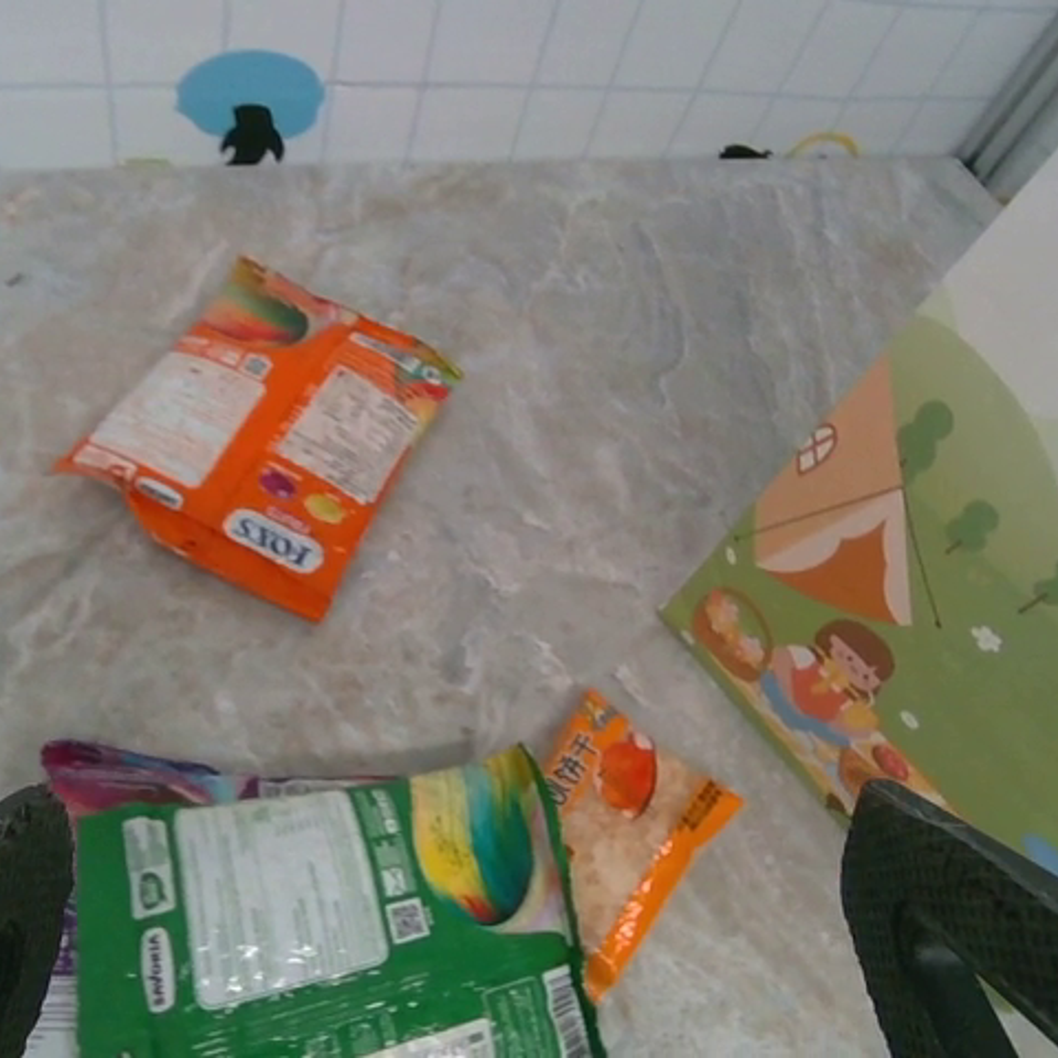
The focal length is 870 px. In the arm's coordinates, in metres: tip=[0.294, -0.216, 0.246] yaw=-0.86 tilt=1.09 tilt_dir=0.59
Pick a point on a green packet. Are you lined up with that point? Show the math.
Green packet: at (327, 904)
Going straight down, the gripper lands at: (313, 1011)
Error right in the image ≈ 0.002 m
Error up in the image ≈ 0.029 m
Image right, in the arm's axes = (cos(yaw), sin(yaw)) = (cos(-0.86), sin(-0.86)) = (0.652, -0.758)
Image up, in the arm's axes = (-sin(yaw), cos(yaw)) = (0.758, 0.652)
Move = error right × image right + error up × image up = 0.002 × (0.652, -0.758) + 0.029 × (0.758, 0.652) = (0.023, 0.017) m
Target = tip + move = (0.294, -0.216) + (0.023, 0.017) = (0.317, -0.199) m
Distance to move = √(0.023² + 0.017²) = 0.029 m
Lined up (within 0.02 m)? 0.029 ≥ 0.02, so no
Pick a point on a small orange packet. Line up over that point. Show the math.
Small orange packet: at (635, 816)
Going straight down, the gripper lands at: (313, 1011)
Error right in the image ≈ 0.120 m
Error up in the image ≈ 0.070 m
Image right, in the arm's axes = (cos(yaw), sin(yaw)) = (cos(-0.86), sin(-0.86)) = (0.652, -0.758)
Image up, in the arm's axes = (-sin(yaw), cos(yaw)) = (0.758, 0.652)
Move = error right × image right + error up × image up = 0.120 × (0.652, -0.758) + 0.070 × (0.758, 0.652) = (0.131, -0.045) m
Target = tip + move = (0.294, -0.216) + (0.131, -0.045) = (0.425, -0.261) m
Distance to move = √(0.131² + (-0.045)²) = 0.139 m
Lined up before moving (within 0.02 m)? 0.139 ≥ 0.02, so no
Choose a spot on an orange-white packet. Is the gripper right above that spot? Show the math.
Orange-white packet: at (261, 430)
Going straight down, the gripper lands at: (313, 1011)
Error right in the image ≈ -0.041 m
Error up in the image ≈ 0.234 m
Image right, in the arm's axes = (cos(yaw), sin(yaw)) = (cos(-0.86), sin(-0.86)) = (0.652, -0.758)
Image up, in the arm's axes = (-sin(yaw), cos(yaw)) = (0.758, 0.652)
Move = error right × image right + error up × image up = -0.041 × (0.652, -0.758) + 0.234 × (0.758, 0.652) = (0.151, 0.184) m
Target = tip + move = (0.294, -0.216) + (0.151, 0.184) = (0.445, -0.032) m
Distance to move = √(0.151² + 0.184²) = 0.238 m
Lined up (within 0.02 m)? 0.238 ≥ 0.02, so no
